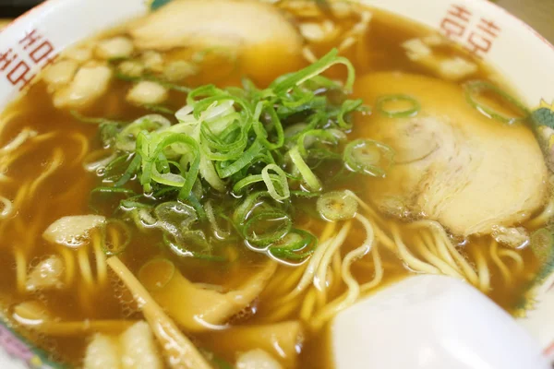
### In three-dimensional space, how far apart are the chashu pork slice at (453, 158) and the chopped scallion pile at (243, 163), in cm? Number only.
6.9

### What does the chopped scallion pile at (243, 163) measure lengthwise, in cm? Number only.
8.9

